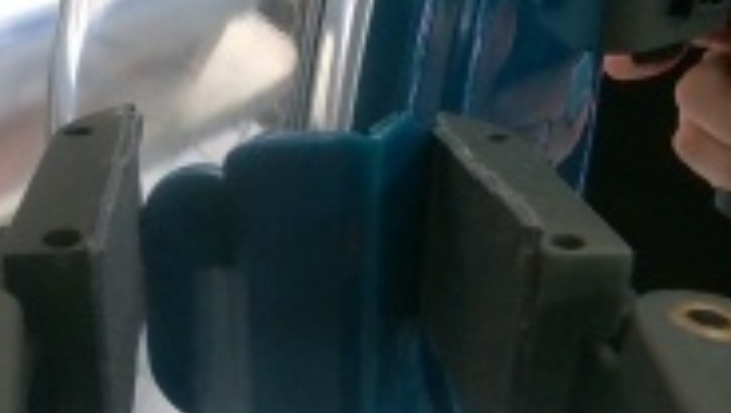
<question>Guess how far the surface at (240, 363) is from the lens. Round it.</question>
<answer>The depth is 12 centimeters.</answer>
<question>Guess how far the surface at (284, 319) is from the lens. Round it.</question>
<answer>The depth is 11 centimeters.</answer>
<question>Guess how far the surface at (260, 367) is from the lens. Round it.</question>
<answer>The depth is 11 centimeters.</answer>
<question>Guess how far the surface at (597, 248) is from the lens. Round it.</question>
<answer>The depth is 8 centimeters.</answer>
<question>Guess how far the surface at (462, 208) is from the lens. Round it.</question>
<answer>The depth is 10 centimeters.</answer>
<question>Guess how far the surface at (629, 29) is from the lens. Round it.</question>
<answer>The depth is 21 centimeters.</answer>
